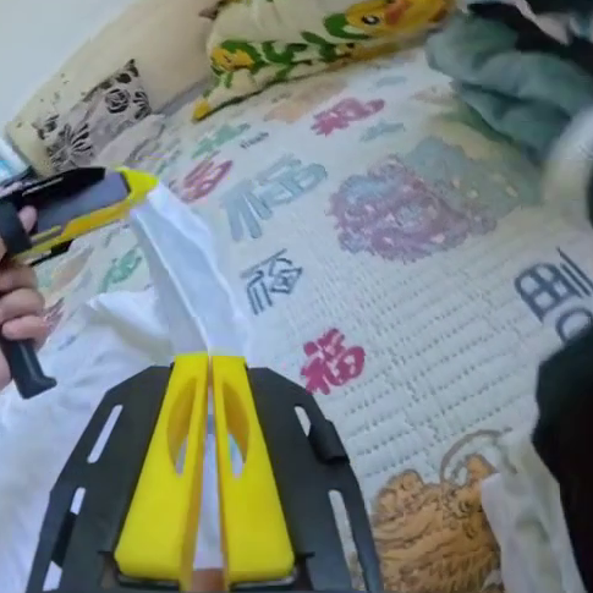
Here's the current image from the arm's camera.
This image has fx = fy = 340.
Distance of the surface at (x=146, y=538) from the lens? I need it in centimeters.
Looks like 5.0 centimeters.
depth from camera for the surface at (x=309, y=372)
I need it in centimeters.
About 23.9 centimeters.
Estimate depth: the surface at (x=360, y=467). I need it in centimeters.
I'd estimate 17.9 centimeters.
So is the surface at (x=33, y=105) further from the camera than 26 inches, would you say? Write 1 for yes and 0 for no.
1
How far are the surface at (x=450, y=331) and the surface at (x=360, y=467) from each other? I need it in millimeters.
About 101 millimeters, straight-line.
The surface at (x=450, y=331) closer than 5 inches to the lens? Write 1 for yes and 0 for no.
0
